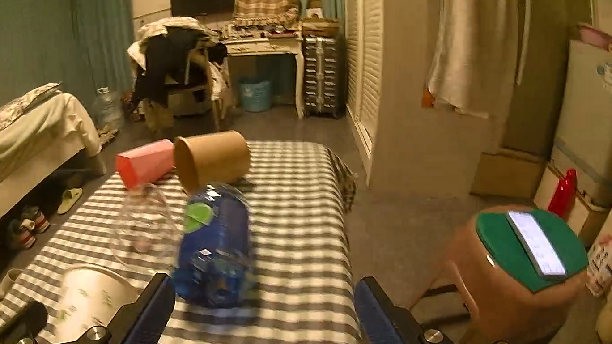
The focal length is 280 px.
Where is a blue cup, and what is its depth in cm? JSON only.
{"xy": [217, 248], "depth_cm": 20.6}
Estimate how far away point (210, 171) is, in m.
0.349
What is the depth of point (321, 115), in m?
2.322
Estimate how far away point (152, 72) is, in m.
1.446
